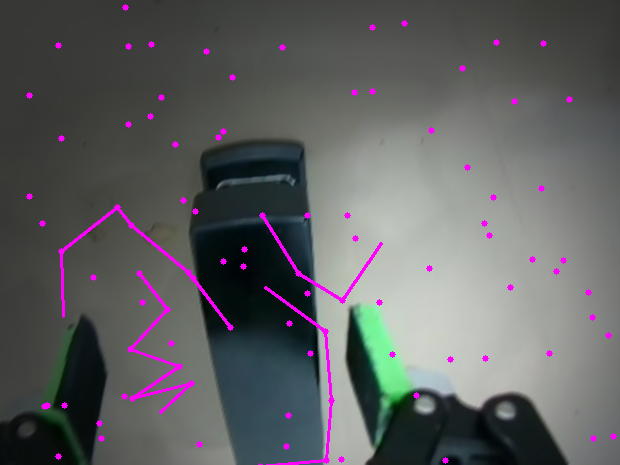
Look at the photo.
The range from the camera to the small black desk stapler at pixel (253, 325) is 117 millimeters.
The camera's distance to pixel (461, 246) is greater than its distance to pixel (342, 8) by 27 millimeters.
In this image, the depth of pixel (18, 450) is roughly 87 millimeters.
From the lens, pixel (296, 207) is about 109 millimeters away.
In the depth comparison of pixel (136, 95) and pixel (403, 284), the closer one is pixel (136, 95).
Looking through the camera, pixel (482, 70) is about 154 millimeters away.
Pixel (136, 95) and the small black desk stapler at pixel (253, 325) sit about 83 millimeters from each other.
